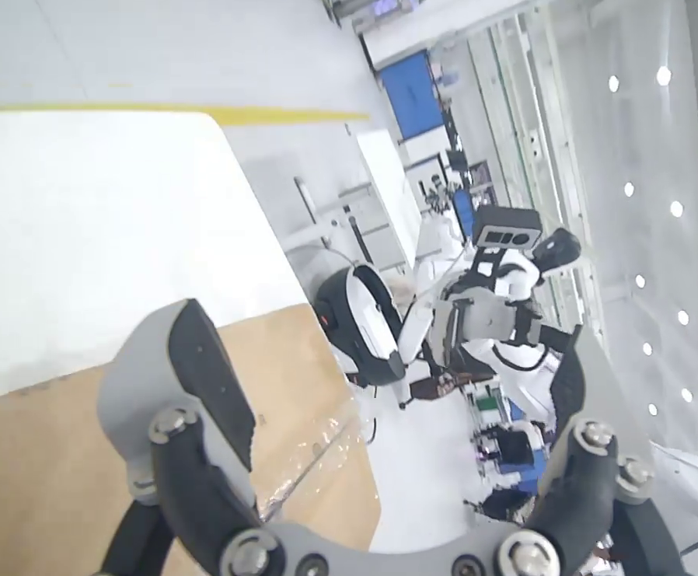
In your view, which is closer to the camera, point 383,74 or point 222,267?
point 222,267

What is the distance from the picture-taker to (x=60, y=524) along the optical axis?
0.460 feet

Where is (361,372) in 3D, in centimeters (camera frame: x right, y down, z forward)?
(7.6, 48.7, 211.9)

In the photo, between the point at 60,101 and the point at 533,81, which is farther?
the point at 533,81

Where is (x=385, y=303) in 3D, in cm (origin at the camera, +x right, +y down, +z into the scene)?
(23.1, 9.8, 232.8)

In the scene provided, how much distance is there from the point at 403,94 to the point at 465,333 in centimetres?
832.2

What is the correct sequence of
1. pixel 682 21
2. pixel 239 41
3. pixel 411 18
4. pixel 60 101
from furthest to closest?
pixel 411 18
pixel 682 21
pixel 239 41
pixel 60 101

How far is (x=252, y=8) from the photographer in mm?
2821

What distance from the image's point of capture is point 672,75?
16.979ft

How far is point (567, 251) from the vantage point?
1842 millimetres

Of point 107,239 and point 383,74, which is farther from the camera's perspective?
point 383,74

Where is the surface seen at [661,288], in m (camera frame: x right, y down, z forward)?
(5.705, -0.023, 6.135)

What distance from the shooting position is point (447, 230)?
183.5 centimetres

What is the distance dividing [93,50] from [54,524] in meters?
1.696

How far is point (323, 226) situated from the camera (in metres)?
1.737

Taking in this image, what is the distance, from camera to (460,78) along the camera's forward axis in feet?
24.658

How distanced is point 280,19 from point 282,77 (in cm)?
83.8

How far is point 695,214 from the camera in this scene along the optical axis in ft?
17.134

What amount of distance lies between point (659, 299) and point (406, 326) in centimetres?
673.0

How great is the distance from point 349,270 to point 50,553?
204.0 centimetres

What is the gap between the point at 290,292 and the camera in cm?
67.7

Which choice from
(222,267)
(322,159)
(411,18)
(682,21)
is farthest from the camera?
(411,18)

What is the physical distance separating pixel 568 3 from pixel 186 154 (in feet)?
28.428
